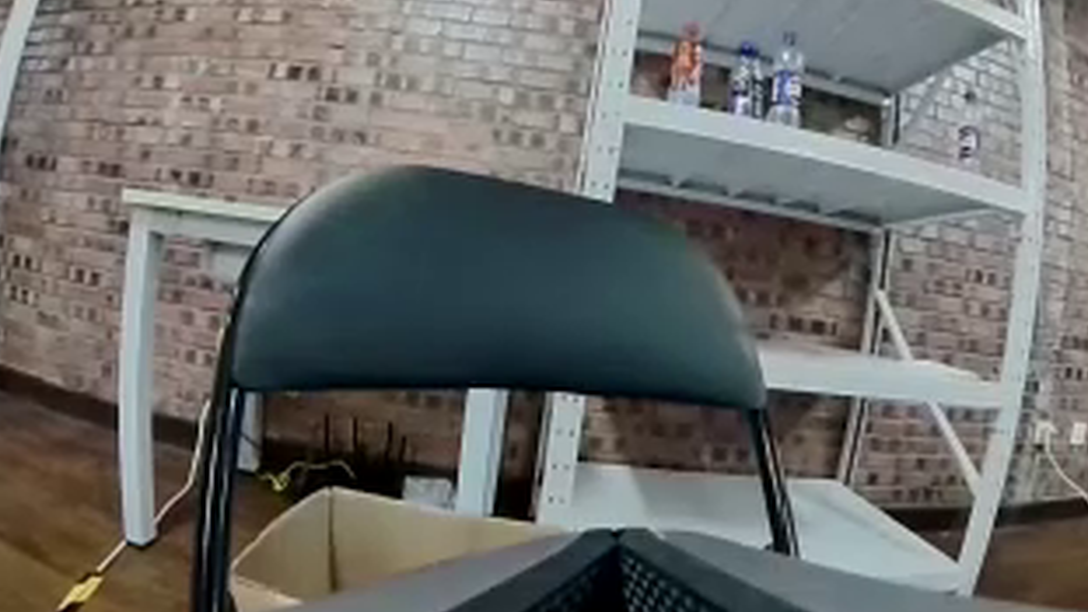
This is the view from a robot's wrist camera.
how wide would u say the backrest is 0.169 m
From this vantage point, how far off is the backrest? 0.392 m
